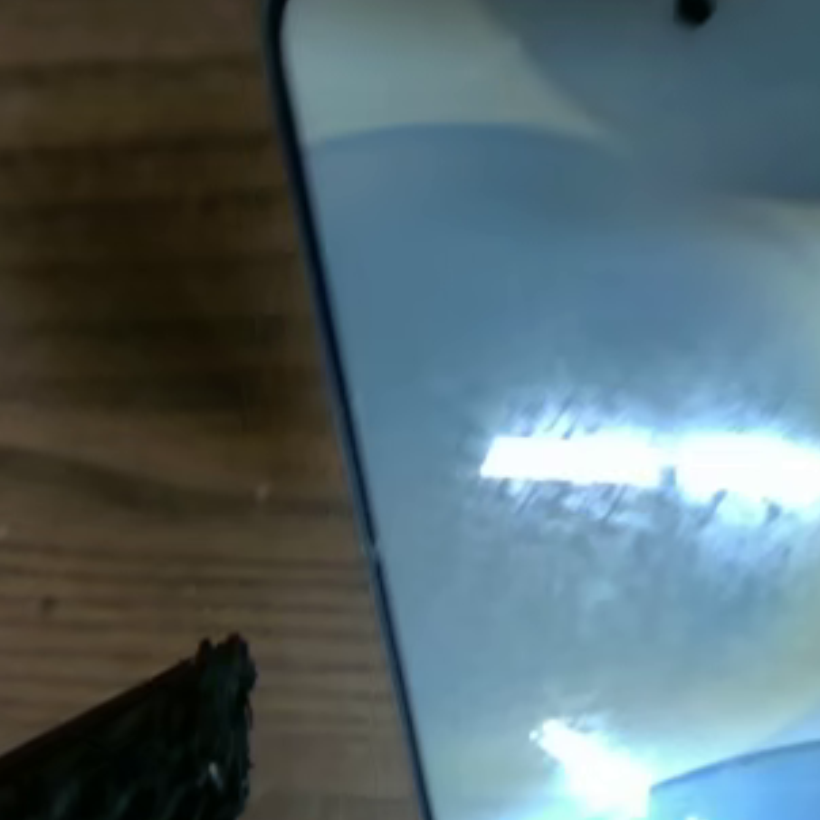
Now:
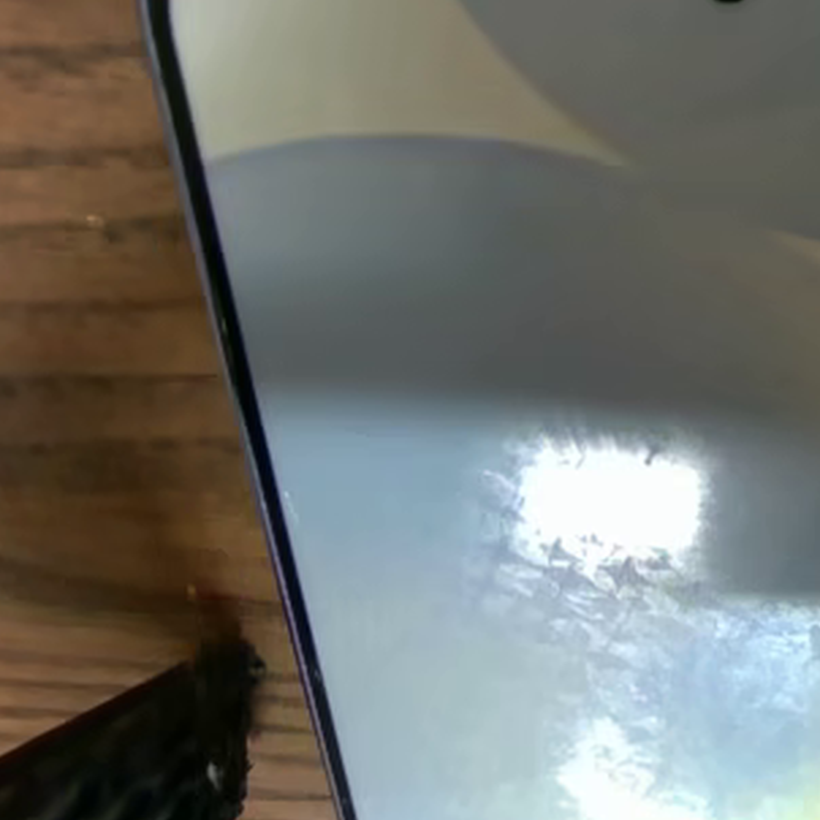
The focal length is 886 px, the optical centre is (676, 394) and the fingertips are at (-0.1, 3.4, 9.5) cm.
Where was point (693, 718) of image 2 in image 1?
[674, 590]
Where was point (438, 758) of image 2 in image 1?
[482, 653]
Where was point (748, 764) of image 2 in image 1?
[717, 618]
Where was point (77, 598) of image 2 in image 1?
[170, 503]
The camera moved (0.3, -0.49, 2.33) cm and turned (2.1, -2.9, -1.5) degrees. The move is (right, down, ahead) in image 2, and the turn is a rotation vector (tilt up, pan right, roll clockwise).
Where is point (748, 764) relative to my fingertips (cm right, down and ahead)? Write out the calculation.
In image 1: (717, 618)
Lens distortion: small
Without the rotation = (717, 618) rotated by (-2.1, 2.9, 1.5) degrees = (756, 655)
Parallax in y = 655 - 764 = -109 px
Pixels from centre = 655 - 394 = 261 px
Depth = (focal length * move down - pixels from centre * move ahead) / parallax = (886 * (-0.49) - 261 * 2.33) / (-109) = (-434.14 - 608.13) / (-109) = -1042.27 / (-109) = 9.6 cm
Right of the camera = (x - centre x) * depth / focal length = (748 - 676) * 9.6 / 886 = 0.8 cm
Down from the camera = (y - centre y) * depth / focal length = (764 - 394) * 9.6 / 886 = 4.0 cm
From the fingertips = (right, down, depth) - fingertips = (0.8, 4.0, 9.6) - (-0.1, 3.4, 9.5) = (0.9, 0.6, 0.1) cm
Between the fingers? yes
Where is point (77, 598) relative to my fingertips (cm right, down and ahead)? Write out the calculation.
In image 1: (170, 503)
Lens distortion: small
Without the rotation = (170, 503) rotated by (-2.1, 2.9, 1.5) degrees = (223, 520)
Parallax in x = 223 - 77 = 146 px
Pixels from centre = 223 - 676 = -453 px
Depth = (focal length * move right - pixels from centre * move ahead) / parallax = (886 * 0.3 - (-453) * 2.33) / 146 = (265.8 - (-1055.49)) / 146 = 1321.29 / 146 = 9.0 cm
Right of the camera = (x - centre x) * depth / focal length = (77 - 676) * 9.0 / 886 = -6.1 cm
Down from the camera = (y - centre y) * depth / focal length = (598 - 394) * 9.0 / 886 = 2.1 cm
From the fingertips = (right, down, depth) - fingertips = (-6.1, 2.1, 9.0) - (-0.1, 3.4, 9.5) = (-6.0, -1.3, -0.5) cm
Between the fingers? no
